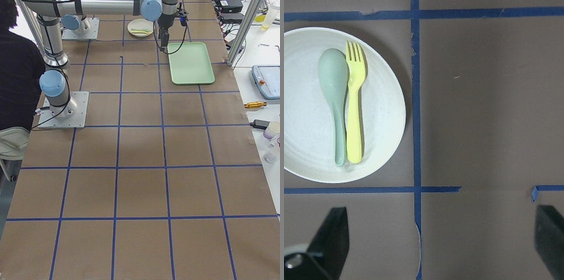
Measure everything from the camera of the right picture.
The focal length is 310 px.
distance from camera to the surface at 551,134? about 42.1 cm
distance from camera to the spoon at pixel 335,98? about 37.9 cm
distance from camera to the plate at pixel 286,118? about 40.2 cm
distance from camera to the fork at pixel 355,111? about 39.3 cm
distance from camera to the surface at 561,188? about 45.5 cm
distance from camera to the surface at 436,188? about 45.5 cm
